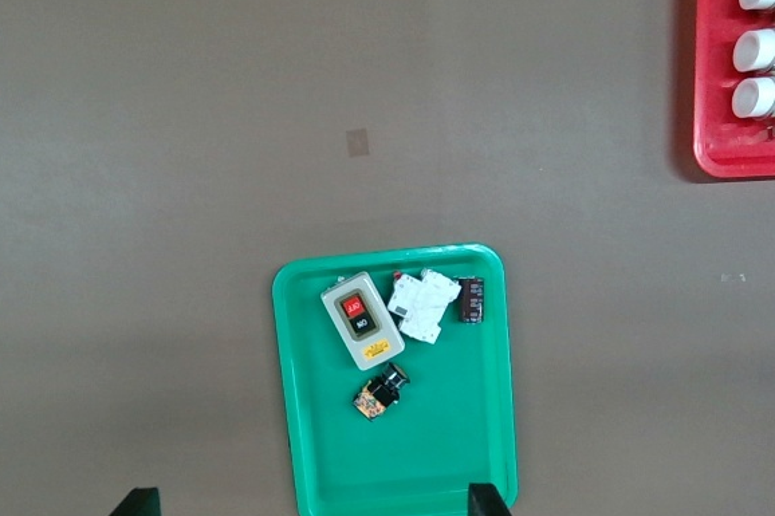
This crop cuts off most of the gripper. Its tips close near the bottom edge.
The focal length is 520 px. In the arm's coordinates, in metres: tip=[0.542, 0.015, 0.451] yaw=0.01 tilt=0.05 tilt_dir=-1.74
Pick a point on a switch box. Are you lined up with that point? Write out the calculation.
Switch box: pixel (357, 325)
Spot straight below the gripper: (344, 306)
Offset right in the picture ≈ 0.014 m
Offset up in the picture ≈ -0.020 m
Picture right, in the arm's axes = (cos(yaw), sin(yaw)) = (cos(0.01), sin(0.01)) = (1.000, 0.010)
Picture up, in the arm's axes = (-sin(yaw), cos(yaw)) = (-0.010, 1.000)
Move = offset right × picture right + offset up × picture up = 0.014 × (1.000, 0.010) + (-0.020) × (-0.010, 1.000) = (0.014, -0.020) m
Goal = tip + move = (0.542, 0.015) + (0.014, -0.020) = (0.556, -0.005) m
Length of the move = √(0.014² + (-0.020)²) = 0.024 m
Lined up (within 0.02 m)? 0.024 ≥ 0.02, so no
